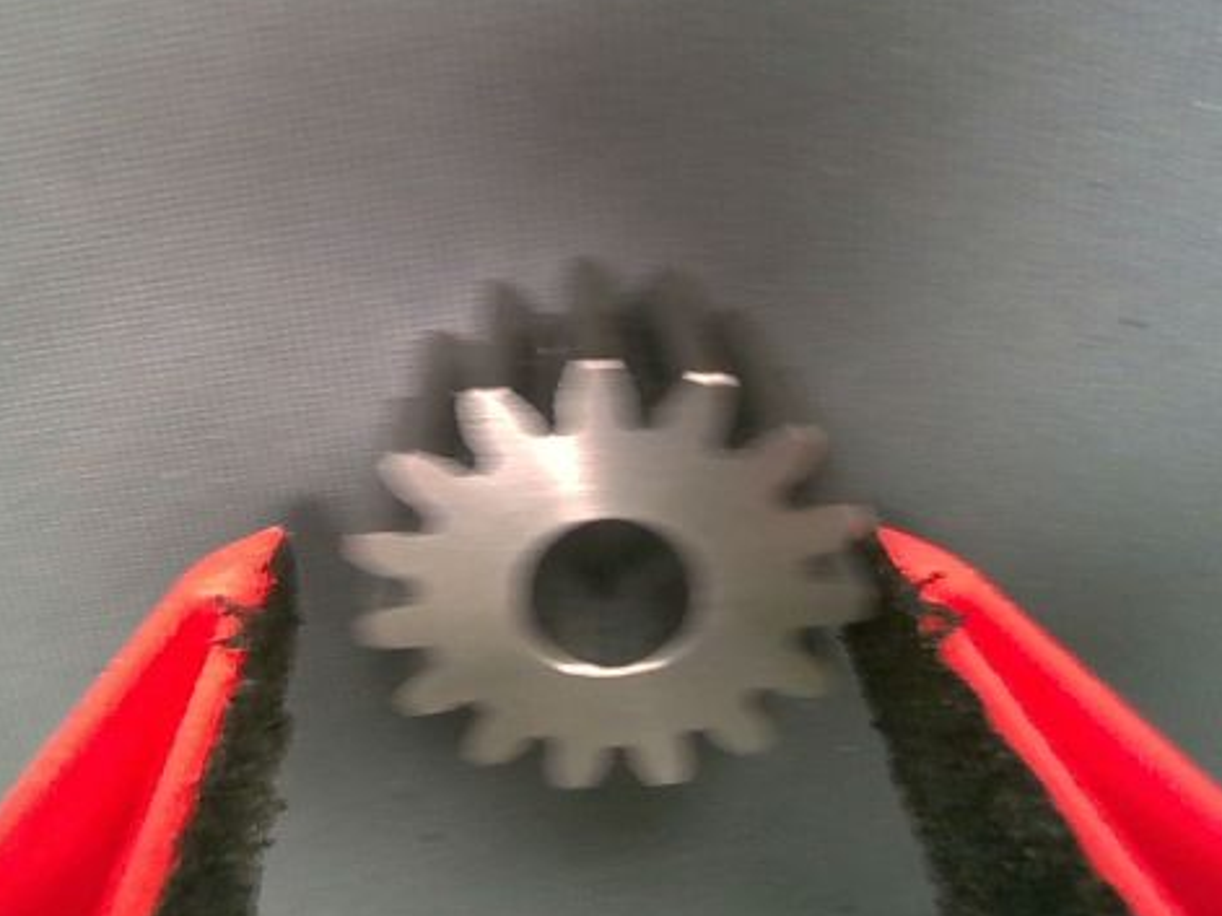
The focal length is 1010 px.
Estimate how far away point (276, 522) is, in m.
0.108
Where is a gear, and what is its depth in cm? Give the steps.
Position in the image: (662, 483)
Edge pixels: (372, 572), (854, 572)
Span in pixels = 854 − 372 = 482 px
Physical span ≈ 4.1 cm
Depth = focal length × physical span ÷ span in pixels = 1010 × 4.1 ÷ 482 = 8.6 cm
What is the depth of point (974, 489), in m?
0.104
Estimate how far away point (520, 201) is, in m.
0.094
